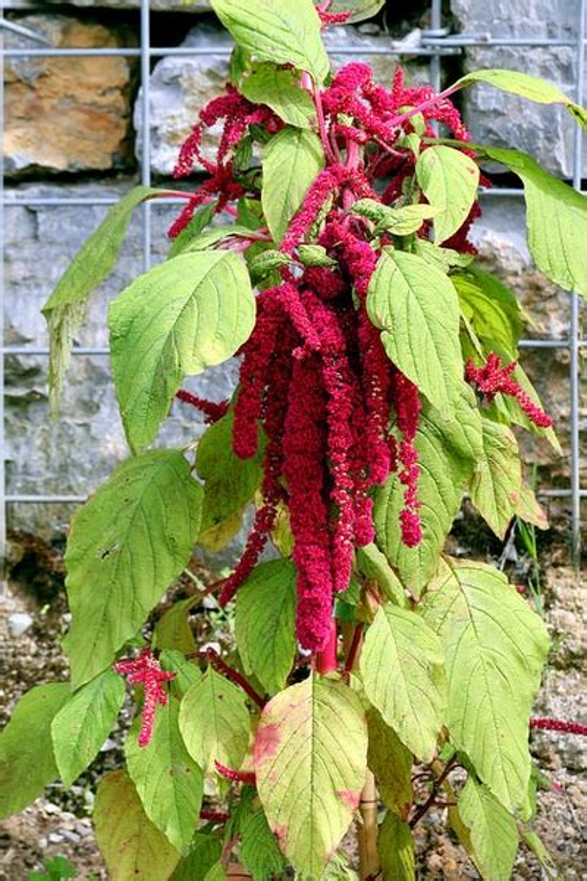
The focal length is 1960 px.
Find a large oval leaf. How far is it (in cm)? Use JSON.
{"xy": [489, 671], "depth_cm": 141.3}
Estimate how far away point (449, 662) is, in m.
1.423
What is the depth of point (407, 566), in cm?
140.4
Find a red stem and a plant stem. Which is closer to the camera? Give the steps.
Red stem: at (322, 124), depth ≈ 139.0 cm
Plant stem: at (234, 676), depth ≈ 153.4 cm
Depths: 139.0 < 153.4
Answer: red stem
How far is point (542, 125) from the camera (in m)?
2.259
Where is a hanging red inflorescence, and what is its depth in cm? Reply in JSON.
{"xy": [325, 334], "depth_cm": 126.2}
